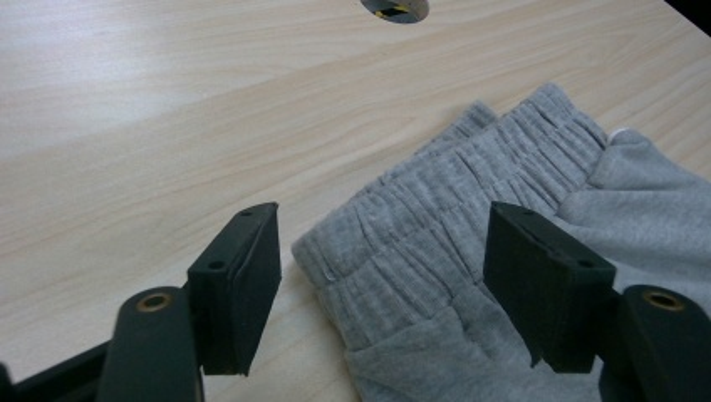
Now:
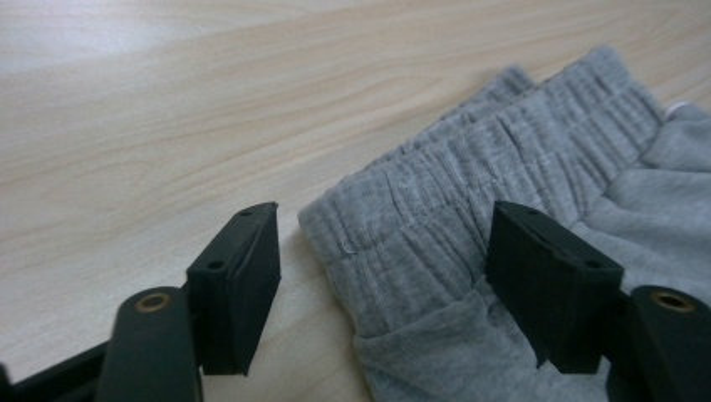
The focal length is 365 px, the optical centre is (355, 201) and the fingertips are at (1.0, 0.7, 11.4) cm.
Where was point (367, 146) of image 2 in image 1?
[350, 182]
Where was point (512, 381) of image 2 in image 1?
[487, 388]
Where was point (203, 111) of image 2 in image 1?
[207, 164]
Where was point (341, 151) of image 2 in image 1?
[327, 189]
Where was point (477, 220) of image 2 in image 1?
[452, 238]
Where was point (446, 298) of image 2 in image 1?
[415, 318]
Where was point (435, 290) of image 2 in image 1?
[403, 311]
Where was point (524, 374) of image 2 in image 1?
[500, 381]
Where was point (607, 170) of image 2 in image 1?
[557, 192]
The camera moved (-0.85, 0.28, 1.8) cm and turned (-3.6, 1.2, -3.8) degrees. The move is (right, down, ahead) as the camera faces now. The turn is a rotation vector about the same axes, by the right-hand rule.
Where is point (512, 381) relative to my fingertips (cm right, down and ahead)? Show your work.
Match in image 1: (487, 388)
Lens distortion: small
With the camera's turn undone = (487, 388) rotated by (3.6, -1.2, 3.8) degrees = (463, 366)
Parallax in x = 463 − 512 = -49 px
Pixels from centre = 463 − 355 = 108 px
Depth = (focal length × move right − pixels from centre × move ahead) / parallax = (365 × (-0.85) − 108 × 1.8) / (-49) = (-310.25 − 194.4) / (-49) = -504.65 / (-49) = 10.3 cm
Right of the camera = (x − centre x) × depth / focal length = (512 − 355) × 10.3 / 365 = 4.4 cm
Down from the camera = (y − centre y) × depth / focal length = (381 − 201) × 10.3 / 365 = 5.1 cm
Offset = (right, down, depth) − fingertips = (4.4, 5.1, 10.3) − (1.0, 0.7, 11.4) = (3.4, 4.4, -1.1) cm
Between the fingers? no
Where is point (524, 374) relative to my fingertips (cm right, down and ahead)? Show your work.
Match in image 1: (500, 381)
Lens distortion: small
With the camera's turn undone = (500, 381) rotated by (3.6, -1.2, 3.8) degrees = (476, 361)
Parallax in x = 476 − 524 = -48 px
Pixels from centre = 476 − 355 = 121 px
Depth = (focal length × move right − pixels from centre × move ahead) / parallax = (365 × (-0.85) − 121 × 1.8) / (-48) = (-310.25 − 217.8) / (-48) = -528.05 / (-48) = 11.0 cm
Right of the camera = (x − centre x) × depth / focal length = (524 − 355) × 11.0 / 365 = 5.1 cm
Down from the camera = (y − centre y) × depth / focal length = (374 − 201) × 11.0 / 365 = 5.2 cm
Offset = (right, down, depth) − fingertips = (5.1, 5.2, 11.0) − (1.0, 0.7, 11.4) = (4.1, 4.5, -0.4) cm
Between the fingers? no
